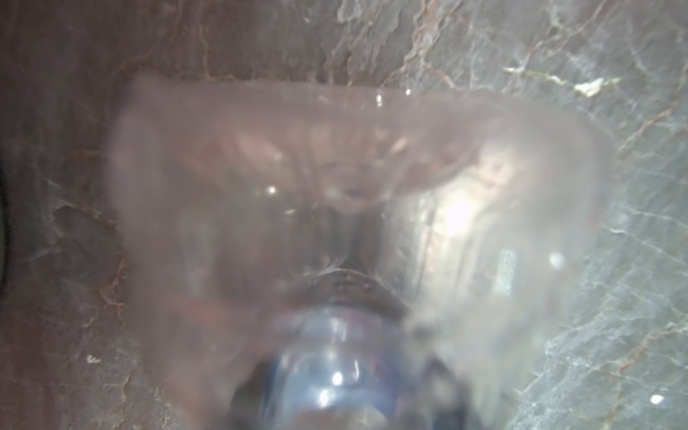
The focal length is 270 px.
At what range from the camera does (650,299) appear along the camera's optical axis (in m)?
0.097

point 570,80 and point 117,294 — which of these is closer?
point 570,80

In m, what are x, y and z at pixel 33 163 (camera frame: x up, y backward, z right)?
(0.016, -0.093, -0.105)

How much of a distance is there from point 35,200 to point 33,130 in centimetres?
2.4

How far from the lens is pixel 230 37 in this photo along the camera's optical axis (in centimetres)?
7.7

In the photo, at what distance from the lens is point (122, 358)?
120mm

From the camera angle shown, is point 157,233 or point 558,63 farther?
point 157,233

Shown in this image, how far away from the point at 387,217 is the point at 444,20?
0.183 ft

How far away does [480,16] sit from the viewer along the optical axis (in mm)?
72

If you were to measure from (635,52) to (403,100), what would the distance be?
0.064m

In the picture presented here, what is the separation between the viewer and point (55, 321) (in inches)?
4.54

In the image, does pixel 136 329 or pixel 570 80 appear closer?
pixel 570 80

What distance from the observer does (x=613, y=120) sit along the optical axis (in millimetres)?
79

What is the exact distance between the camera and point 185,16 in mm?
76

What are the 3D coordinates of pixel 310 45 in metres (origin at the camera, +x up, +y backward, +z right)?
(0.045, -0.076, -0.009)

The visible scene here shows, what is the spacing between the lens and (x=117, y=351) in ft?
0.391

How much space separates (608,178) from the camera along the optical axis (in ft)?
0.276

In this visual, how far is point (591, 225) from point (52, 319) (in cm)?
20.8

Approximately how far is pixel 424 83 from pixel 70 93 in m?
0.109

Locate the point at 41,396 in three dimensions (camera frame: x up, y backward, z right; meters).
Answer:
(-0.079, -0.131, -0.141)

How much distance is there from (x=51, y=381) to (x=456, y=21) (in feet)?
0.690
